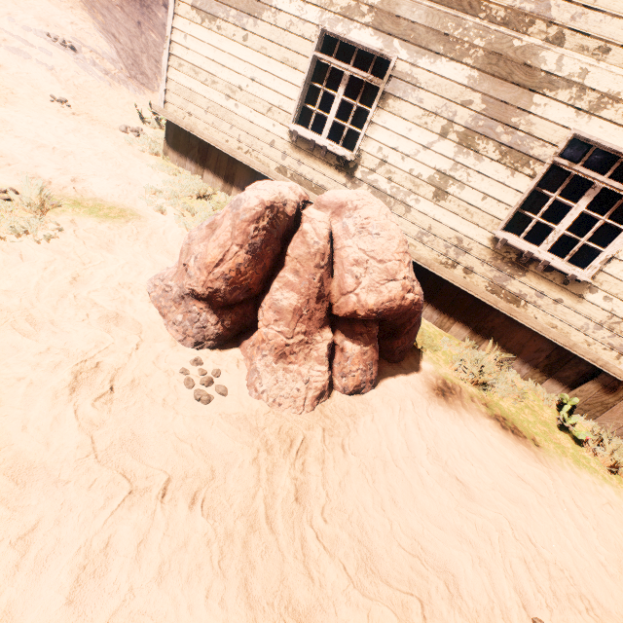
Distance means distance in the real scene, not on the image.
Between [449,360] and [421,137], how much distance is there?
3.50 m

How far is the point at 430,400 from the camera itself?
13.4 ft

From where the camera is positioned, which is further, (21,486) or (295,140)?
(295,140)

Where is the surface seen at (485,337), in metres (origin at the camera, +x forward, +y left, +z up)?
(5.52, -3.08, -0.46)

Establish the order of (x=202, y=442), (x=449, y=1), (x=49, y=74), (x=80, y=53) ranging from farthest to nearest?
1. (x=80, y=53)
2. (x=49, y=74)
3. (x=449, y=1)
4. (x=202, y=442)

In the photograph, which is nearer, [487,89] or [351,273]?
[351,273]

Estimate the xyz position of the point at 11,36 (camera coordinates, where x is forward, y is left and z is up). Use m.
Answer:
(8.34, 8.04, 7.36)

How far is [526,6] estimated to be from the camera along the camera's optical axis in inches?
152

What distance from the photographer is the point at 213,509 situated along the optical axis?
2184mm

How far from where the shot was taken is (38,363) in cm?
251

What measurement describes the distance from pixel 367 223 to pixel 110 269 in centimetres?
308

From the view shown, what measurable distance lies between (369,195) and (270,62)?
3674mm

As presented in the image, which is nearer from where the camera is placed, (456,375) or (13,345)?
(13,345)

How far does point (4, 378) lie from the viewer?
2.32 m

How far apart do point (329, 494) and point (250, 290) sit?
2.00 m

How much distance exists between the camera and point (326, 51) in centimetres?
521

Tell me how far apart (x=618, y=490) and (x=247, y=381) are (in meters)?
4.99

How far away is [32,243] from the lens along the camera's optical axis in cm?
356

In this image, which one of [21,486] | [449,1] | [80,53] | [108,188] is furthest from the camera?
[80,53]

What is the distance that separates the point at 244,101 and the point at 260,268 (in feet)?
15.2

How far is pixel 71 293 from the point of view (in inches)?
127

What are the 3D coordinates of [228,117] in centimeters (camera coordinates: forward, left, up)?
(626, 167, 390)

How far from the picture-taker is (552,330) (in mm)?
4820
